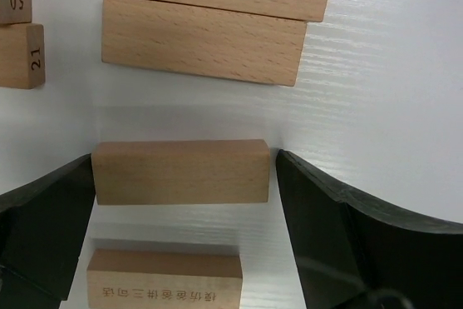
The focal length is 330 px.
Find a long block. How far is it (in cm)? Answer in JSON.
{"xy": [183, 171], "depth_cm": 13.9}
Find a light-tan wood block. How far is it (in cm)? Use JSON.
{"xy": [136, 281], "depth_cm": 15.7}
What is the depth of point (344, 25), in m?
0.134
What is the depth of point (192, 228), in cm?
16.4
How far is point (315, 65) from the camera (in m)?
0.139
